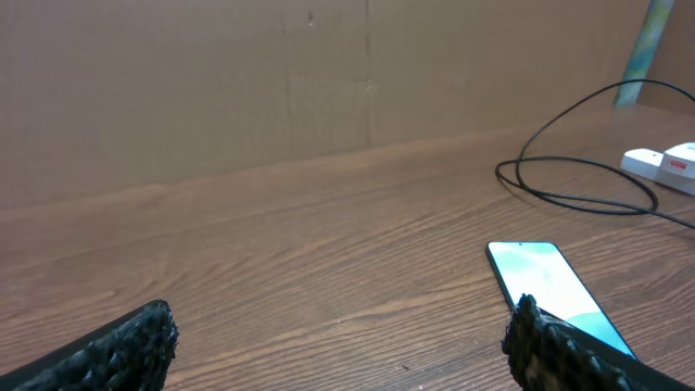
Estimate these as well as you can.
Q: lateral offset of the phone at (543,276) from the end effector's fingertips.
[A] left: 19.1 cm
[B] right: 19.1 cm
[B]
What's the approach-axis offset to the phone at (543,276) from the fingertips?
[A] 32.9 cm
[B] 20.4 cm
[B]
